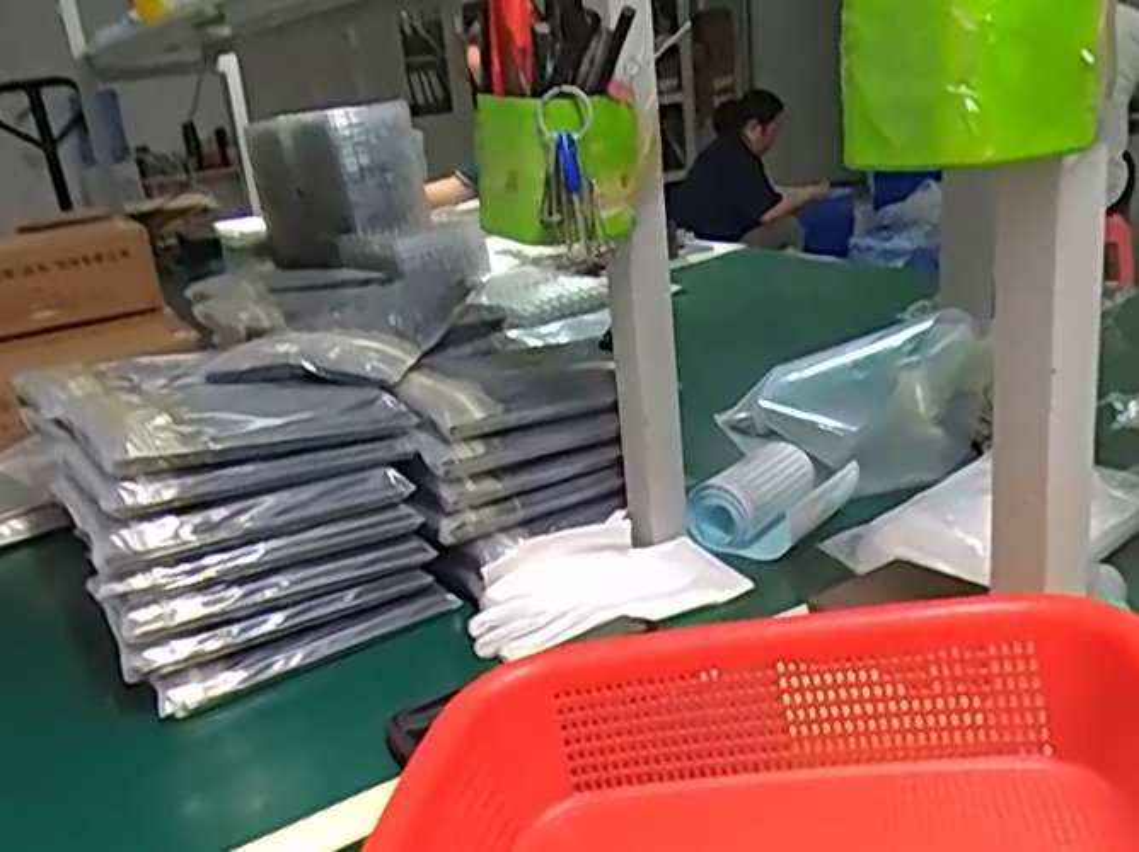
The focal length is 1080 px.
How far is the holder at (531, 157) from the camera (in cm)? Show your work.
Opposite edges: (473, 145), (645, 145)
Physical size ≈ 9.7 cm
Size in pixels = 645 − 473 = 172 px
Depth = focal length × physical size ÷ size in pixels = 1080 × 9.7 ÷ 172 = 60.9 cm
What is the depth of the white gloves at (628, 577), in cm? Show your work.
Opposite edges: (474, 651), (747, 577)
Physical size ≈ 18.1 cm
Size in pixels = √((747 − 474)² + (651 − 577)²) = 283 px
Depth = focal length × physical size ÷ size in pixels = 1080 × 18.1 ÷ 283 = 69.1 cm
